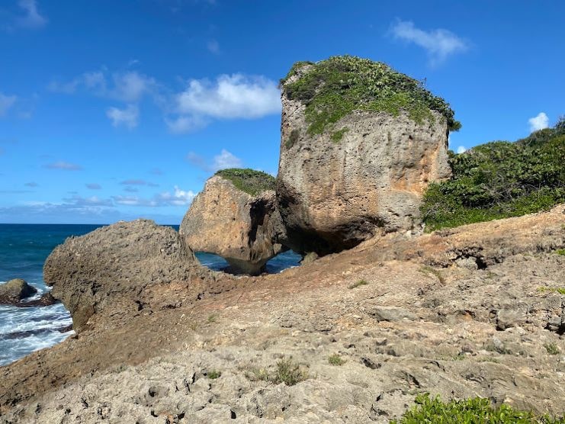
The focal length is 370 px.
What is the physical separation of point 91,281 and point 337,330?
8369mm

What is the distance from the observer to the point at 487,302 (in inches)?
311

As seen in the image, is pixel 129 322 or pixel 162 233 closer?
pixel 129 322

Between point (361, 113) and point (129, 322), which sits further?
point (361, 113)

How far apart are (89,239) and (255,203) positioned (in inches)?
651

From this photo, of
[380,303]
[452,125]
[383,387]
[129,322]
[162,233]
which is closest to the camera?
[383,387]

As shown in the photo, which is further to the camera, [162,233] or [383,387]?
[162,233]

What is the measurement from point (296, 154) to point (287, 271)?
5232 millimetres

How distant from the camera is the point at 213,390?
6270mm

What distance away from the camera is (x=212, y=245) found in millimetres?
27672

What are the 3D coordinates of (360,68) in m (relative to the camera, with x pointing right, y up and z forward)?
(3.63, 6.70, 17.42)

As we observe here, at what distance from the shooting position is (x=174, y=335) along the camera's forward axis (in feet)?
30.7

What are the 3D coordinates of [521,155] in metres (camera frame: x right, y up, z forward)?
(9.57, 2.24, 14.93)

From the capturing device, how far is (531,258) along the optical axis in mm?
9414

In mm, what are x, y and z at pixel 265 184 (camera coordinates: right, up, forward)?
(-1356, 2249, 30203)

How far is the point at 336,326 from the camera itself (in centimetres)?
859

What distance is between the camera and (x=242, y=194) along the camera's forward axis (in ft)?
91.9

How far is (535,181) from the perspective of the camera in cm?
1360

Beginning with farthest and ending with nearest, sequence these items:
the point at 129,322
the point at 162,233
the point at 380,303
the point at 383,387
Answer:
the point at 162,233, the point at 129,322, the point at 380,303, the point at 383,387

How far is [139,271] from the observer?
41.4 feet

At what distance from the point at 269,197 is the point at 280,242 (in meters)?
4.15

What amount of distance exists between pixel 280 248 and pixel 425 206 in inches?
692

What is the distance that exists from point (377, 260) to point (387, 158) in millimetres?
4494
